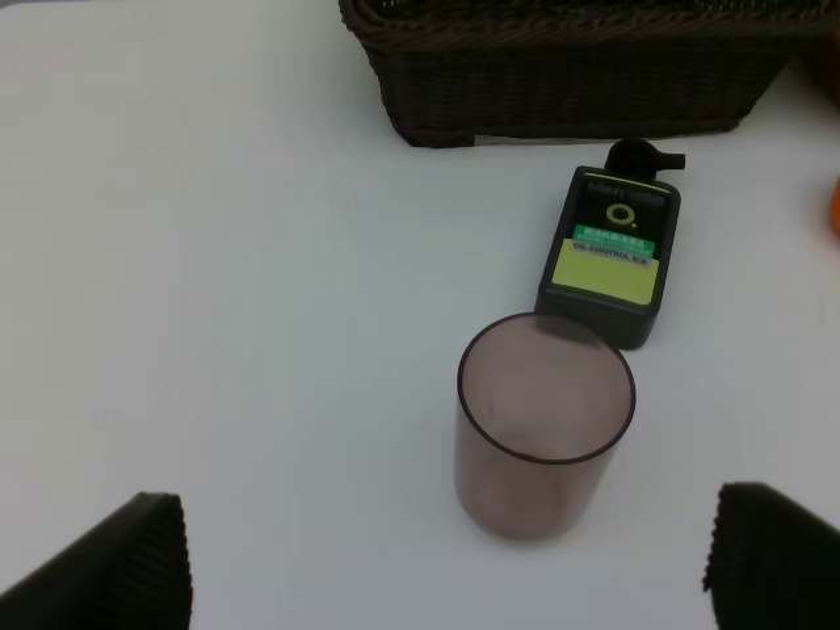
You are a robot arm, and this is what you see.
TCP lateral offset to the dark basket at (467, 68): Right: 23 millimeters
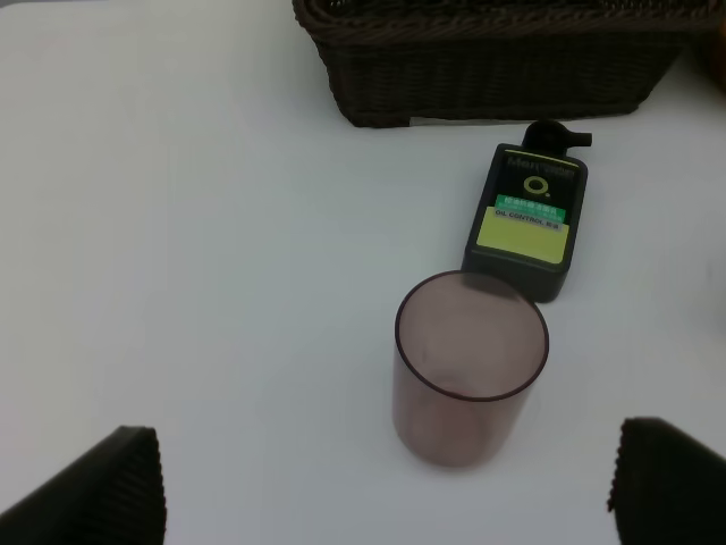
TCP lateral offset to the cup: Right: 52 millimeters
